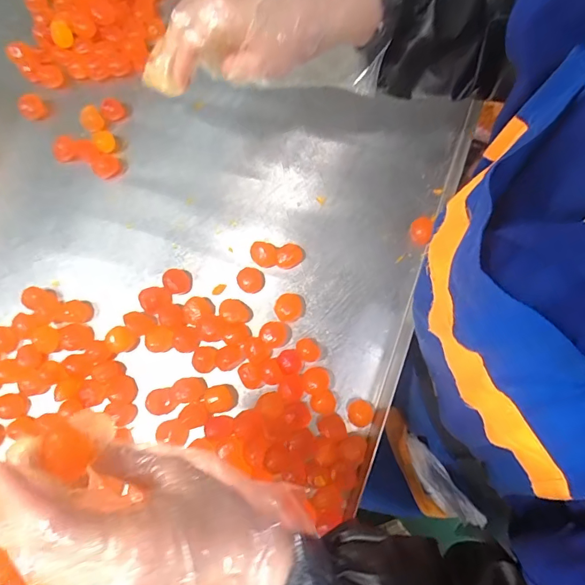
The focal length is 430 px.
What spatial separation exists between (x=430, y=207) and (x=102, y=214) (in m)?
0.345

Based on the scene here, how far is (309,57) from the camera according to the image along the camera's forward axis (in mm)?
320

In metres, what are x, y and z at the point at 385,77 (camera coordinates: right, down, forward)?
(0.073, -0.167, 0.345)

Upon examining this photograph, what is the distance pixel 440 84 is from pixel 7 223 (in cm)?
44.7

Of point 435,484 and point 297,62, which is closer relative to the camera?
point 297,62

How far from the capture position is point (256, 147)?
1.553 ft

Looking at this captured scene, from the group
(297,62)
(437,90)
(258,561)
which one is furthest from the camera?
(437,90)

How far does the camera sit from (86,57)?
0.494 meters

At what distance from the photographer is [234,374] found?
0.413m

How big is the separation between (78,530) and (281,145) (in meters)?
0.402

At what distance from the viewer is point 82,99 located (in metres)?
0.502

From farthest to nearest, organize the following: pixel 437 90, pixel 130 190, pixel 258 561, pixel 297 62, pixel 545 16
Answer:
pixel 130 190 > pixel 437 90 > pixel 297 62 > pixel 545 16 > pixel 258 561

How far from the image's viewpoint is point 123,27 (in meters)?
0.504

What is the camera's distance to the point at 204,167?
47.4cm

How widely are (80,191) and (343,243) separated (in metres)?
0.291

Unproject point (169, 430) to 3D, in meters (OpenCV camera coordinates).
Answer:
(-0.113, 0.127, 0.388)

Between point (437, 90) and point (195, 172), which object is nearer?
point (437, 90)

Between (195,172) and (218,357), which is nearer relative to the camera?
(218,357)

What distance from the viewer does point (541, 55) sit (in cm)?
26.8

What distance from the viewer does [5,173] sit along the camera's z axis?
48.6 cm

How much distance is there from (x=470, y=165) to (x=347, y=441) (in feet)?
0.934

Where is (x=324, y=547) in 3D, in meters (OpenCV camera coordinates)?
(0.018, 0.145, 0.239)

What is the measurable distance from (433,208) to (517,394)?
0.866ft
